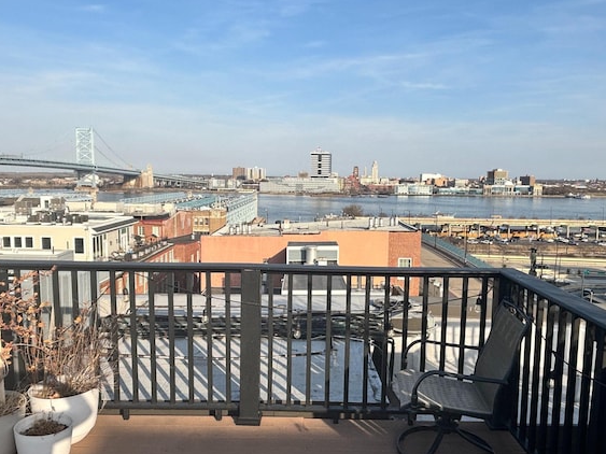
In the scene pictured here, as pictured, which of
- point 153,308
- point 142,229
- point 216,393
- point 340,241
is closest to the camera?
point 153,308

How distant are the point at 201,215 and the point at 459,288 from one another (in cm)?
1801

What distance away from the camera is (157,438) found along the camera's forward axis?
213 centimetres

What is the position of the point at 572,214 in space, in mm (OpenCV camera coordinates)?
(33131, -1505, 61280)

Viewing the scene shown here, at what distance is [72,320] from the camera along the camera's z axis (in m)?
2.38

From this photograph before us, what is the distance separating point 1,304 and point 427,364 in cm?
413

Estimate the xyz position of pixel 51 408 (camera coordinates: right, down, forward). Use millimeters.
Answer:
(-971, 700, 1911)

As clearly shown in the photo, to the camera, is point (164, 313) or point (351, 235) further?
point (351, 235)

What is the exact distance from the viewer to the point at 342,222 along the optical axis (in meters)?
23.9

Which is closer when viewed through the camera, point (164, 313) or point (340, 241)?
point (164, 313)

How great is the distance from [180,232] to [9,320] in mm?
27910

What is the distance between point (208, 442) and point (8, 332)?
1.05 m

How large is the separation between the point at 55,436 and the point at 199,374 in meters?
1.23

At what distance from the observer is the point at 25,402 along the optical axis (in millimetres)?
1916

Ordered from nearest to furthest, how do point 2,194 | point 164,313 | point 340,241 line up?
point 164,313 → point 340,241 → point 2,194

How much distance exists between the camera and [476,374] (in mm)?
2035

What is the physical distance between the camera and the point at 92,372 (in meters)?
2.05

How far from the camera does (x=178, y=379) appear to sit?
2.89m

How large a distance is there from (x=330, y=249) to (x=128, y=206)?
17.4 m

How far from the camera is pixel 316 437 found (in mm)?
2158

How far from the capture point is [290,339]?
2248 mm

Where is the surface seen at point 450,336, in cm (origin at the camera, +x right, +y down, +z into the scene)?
(199, 148, 669)

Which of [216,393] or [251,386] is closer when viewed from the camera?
[251,386]
